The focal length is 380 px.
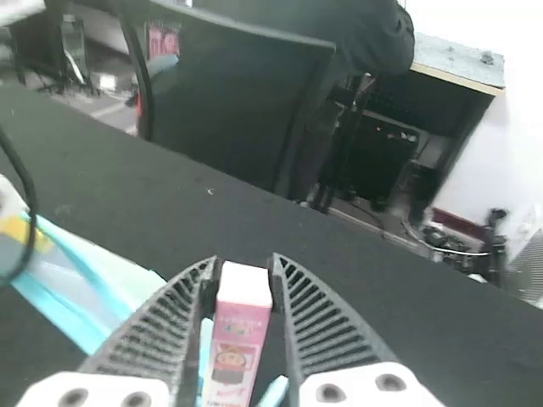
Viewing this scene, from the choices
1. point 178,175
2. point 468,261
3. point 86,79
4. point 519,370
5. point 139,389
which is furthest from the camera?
point 86,79

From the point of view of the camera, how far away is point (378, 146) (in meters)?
1.410

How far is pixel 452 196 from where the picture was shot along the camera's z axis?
1578mm

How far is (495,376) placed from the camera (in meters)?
0.378

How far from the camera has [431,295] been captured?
0.444m

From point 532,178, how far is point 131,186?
4.665 ft

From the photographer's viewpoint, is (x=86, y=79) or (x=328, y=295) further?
(x=86, y=79)

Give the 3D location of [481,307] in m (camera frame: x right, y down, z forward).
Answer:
(0.248, 0.123, 0.442)

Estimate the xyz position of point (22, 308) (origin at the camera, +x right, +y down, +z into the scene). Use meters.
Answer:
(-0.225, 0.100, 0.356)

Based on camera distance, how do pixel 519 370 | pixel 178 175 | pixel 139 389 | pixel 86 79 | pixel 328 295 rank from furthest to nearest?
pixel 86 79 > pixel 178 175 > pixel 519 370 > pixel 328 295 > pixel 139 389

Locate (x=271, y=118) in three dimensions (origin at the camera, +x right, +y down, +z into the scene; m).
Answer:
(0.012, -0.163, 0.757)

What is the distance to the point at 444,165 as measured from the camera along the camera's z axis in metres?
1.486

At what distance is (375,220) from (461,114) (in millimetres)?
491

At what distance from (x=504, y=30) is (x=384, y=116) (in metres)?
0.464

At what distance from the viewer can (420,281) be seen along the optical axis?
0.458 metres

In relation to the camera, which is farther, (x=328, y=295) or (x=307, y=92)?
(x=307, y=92)

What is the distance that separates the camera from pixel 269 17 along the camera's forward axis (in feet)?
2.368

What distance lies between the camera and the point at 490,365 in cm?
38.8

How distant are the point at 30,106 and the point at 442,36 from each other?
136.5 centimetres

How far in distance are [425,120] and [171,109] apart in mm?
986

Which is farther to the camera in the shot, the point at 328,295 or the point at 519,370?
the point at 519,370

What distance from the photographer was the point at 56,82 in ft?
6.567

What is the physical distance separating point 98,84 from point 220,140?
1.623 metres
